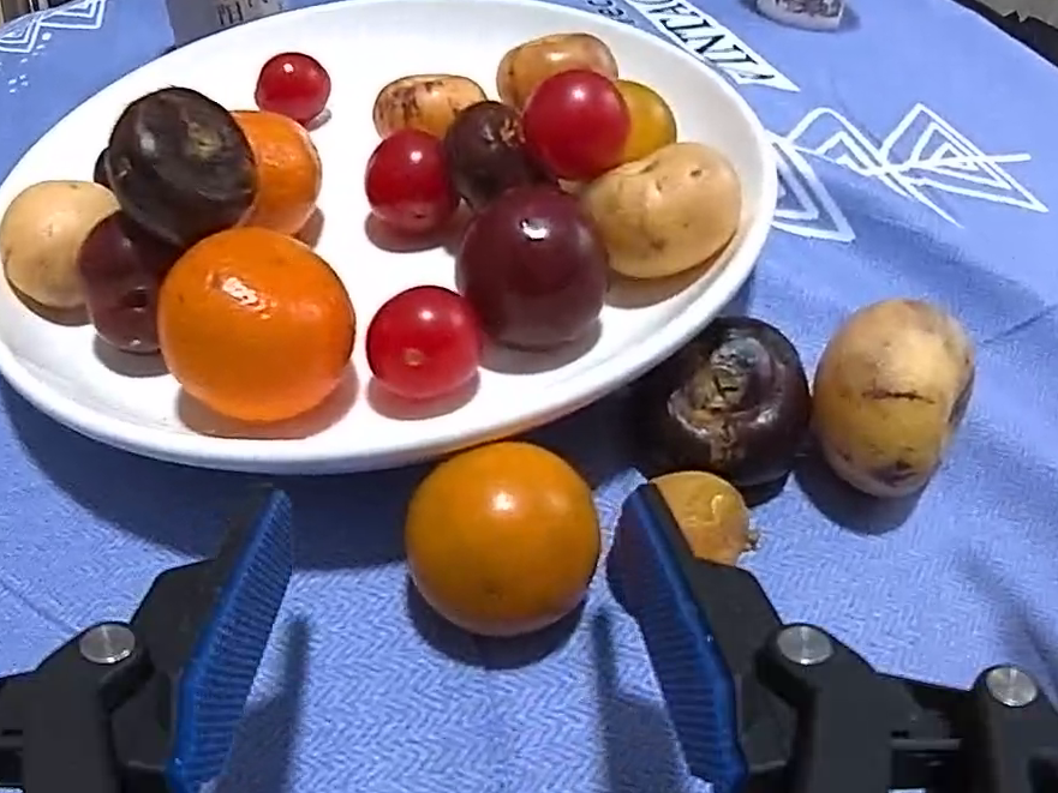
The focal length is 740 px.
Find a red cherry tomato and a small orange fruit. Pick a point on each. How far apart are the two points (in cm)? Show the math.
Red cherry tomato: pixel (420, 338), depth ≈ 16.4 cm
Small orange fruit: pixel (255, 317), depth ≈ 15.2 cm
Offset in the image plane ≈ 3.5 cm
Depth offset = 16.4 − 15.2 = 1.2 cm
Straight-line distance = √(offset in the image plane² + depth offset²) = √(3.5² + 1.2²) = 3.7 cm
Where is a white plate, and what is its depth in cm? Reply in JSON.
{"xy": [375, 41], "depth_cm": 31.4}
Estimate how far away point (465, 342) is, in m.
0.167
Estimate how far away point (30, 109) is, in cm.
35.5
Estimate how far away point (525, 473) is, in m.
0.131
